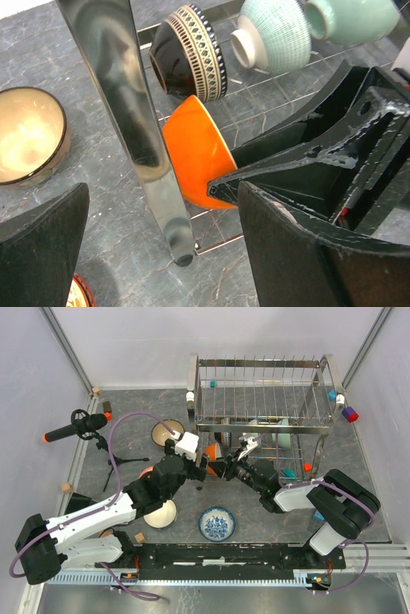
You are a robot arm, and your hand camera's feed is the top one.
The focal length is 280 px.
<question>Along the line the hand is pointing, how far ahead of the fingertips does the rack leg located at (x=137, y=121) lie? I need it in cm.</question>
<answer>0.7</answer>
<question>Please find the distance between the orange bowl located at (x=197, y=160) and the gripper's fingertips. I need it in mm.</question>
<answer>79</answer>
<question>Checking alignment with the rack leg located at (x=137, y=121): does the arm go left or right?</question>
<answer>left</answer>
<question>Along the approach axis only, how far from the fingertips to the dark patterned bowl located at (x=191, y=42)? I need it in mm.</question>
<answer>175</answer>
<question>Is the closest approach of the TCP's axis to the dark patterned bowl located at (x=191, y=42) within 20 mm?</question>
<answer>Nope</answer>
